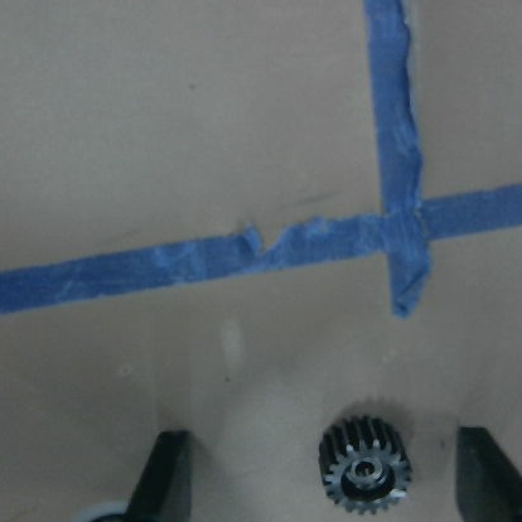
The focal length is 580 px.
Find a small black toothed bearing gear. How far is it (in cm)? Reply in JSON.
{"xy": [365, 463], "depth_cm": 14.6}
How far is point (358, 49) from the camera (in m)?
0.122
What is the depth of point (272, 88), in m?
0.123
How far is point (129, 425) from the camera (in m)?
0.145
